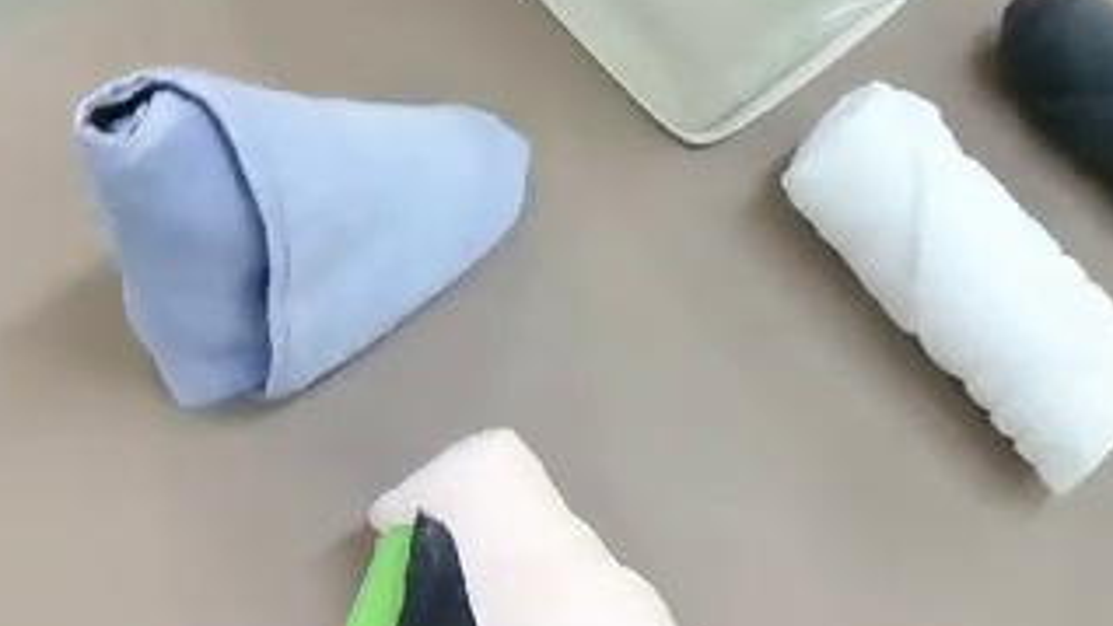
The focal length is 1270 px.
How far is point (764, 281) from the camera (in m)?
0.626
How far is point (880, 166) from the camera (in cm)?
59.4
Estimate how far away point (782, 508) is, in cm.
56.9
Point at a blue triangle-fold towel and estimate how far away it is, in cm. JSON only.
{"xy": [281, 225], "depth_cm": 40.2}
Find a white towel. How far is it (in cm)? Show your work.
Pixel: (918, 218)
Endpoints: (912, 335), (1035, 220)
Size in pixels = √((1035 − 912)² + (335 − 220)²) = 168 px
True size ≈ 8.4 cm
Depth = focal length × true size / size in pixels = 1270 × 8.4 / 168 = 63.5 cm
